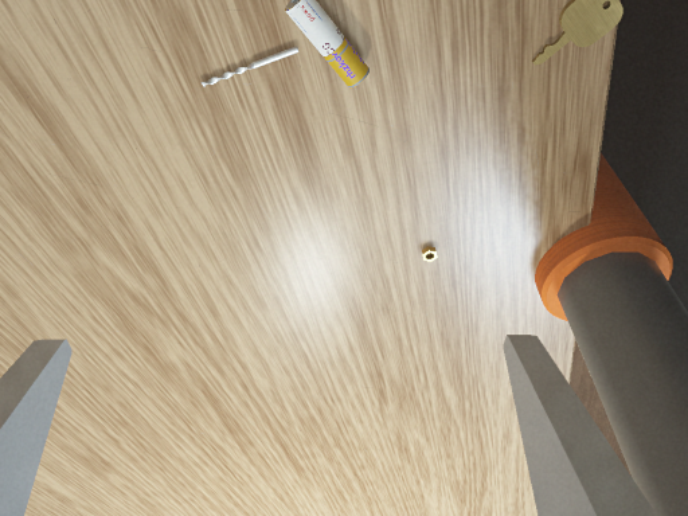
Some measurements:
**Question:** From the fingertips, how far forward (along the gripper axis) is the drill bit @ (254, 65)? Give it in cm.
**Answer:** About 19.1 cm.

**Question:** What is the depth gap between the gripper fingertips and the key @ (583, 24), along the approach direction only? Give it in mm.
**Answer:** That'd be 191 mm.

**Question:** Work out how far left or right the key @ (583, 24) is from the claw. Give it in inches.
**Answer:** Maybe 5.4 in to the right.

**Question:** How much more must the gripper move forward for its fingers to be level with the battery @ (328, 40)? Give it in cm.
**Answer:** 18.0 cm from the fingertips.

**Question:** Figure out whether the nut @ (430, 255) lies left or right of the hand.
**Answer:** I'd say right.

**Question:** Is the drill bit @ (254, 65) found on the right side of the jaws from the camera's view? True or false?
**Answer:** False.

